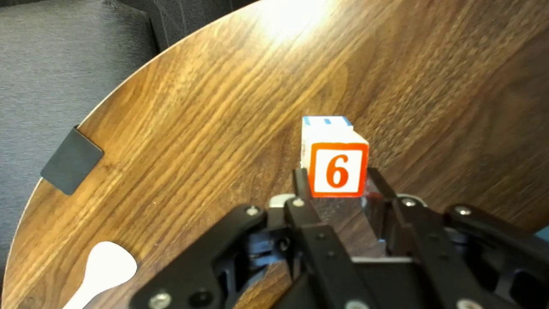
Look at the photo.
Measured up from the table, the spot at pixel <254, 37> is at 0.0 cm.
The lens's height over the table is 21.6 cm.
